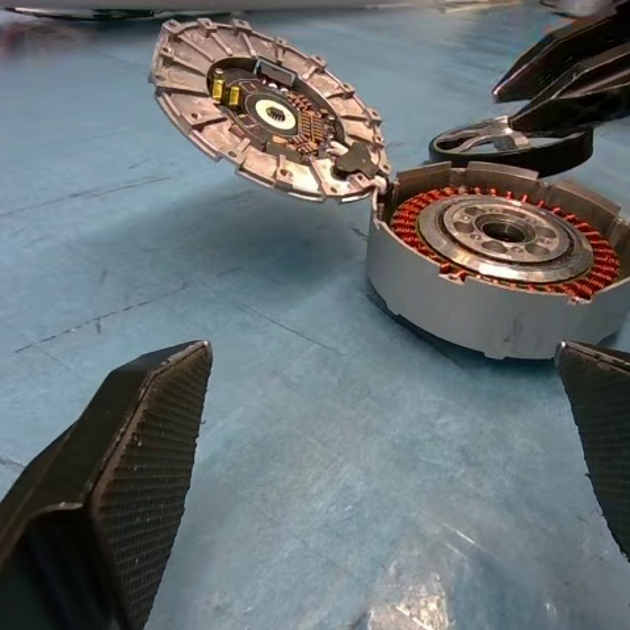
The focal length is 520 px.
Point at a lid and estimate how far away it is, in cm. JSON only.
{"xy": [260, 105], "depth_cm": 18.7}
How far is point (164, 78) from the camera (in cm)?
15.9
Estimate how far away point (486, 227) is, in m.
0.186
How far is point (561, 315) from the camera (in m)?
0.145
